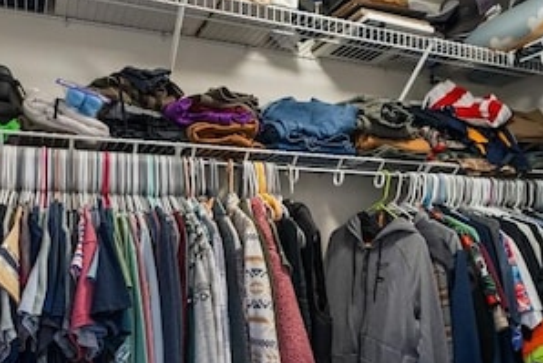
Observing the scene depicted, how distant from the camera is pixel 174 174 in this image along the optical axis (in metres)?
1.43

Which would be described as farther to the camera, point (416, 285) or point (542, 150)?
point (542, 150)

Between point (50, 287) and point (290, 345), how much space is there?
59 cm

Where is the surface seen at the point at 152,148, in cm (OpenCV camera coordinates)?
(-35, -8, 151)

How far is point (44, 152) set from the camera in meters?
1.31

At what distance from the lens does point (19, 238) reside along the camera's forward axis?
111 cm

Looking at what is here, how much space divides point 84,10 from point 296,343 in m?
1.19

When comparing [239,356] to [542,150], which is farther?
[542,150]

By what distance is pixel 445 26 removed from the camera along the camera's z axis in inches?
80.9

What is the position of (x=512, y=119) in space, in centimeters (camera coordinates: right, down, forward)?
(94, -22, 203)

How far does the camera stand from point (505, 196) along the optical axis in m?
1.90

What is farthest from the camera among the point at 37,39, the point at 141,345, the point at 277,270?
the point at 37,39

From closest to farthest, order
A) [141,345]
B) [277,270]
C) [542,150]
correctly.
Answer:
1. [141,345]
2. [277,270]
3. [542,150]

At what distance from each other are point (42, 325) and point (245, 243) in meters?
0.52

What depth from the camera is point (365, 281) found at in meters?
1.63

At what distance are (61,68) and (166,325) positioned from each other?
3.13 feet

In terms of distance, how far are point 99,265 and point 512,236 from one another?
1293 millimetres

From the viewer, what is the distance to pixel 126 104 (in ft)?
4.75

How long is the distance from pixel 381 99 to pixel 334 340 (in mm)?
927

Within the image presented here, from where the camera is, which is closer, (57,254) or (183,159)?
(57,254)

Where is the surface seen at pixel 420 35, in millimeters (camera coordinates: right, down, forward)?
(505, -478, 1825)

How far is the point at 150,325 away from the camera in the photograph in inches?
44.6

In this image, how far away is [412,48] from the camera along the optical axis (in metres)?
1.83
